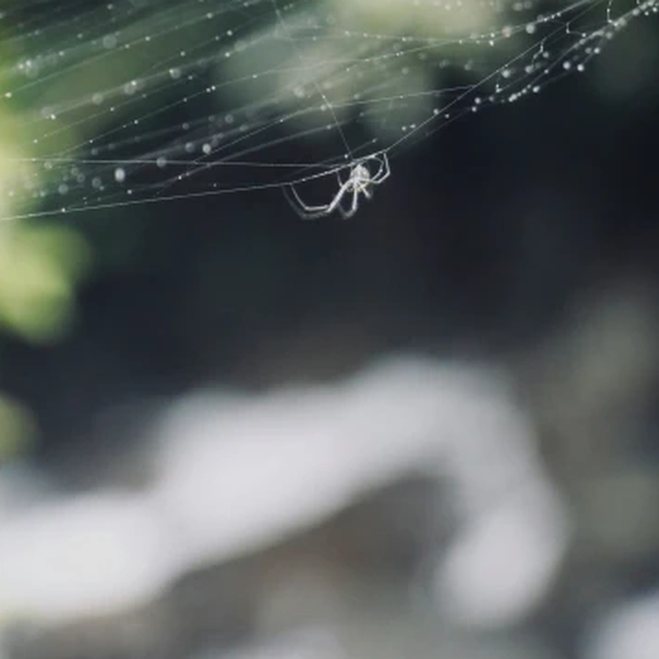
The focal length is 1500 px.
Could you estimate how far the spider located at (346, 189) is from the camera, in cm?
26.7
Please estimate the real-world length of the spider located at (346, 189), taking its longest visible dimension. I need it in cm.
1.8
